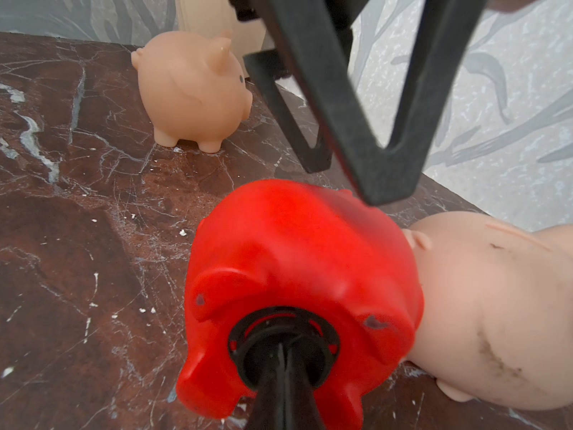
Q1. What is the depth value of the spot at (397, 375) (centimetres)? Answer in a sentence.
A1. Relative to the camera, the spot at (397, 375) sits at a depth of 16.8 centimetres.

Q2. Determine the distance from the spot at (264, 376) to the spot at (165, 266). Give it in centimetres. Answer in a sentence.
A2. Between the spot at (264, 376) and the spot at (165, 266), the distance is 12.9 centimetres.

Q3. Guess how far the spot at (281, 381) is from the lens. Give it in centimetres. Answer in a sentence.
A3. The spot at (281, 381) is at a depth of 7.4 centimetres.

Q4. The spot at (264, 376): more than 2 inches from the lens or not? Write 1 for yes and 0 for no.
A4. 1

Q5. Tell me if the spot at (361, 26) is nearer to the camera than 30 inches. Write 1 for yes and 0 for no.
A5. 1

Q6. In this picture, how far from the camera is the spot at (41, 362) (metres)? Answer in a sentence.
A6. The distance from the camera to the spot at (41, 362) is 0.118 metres.

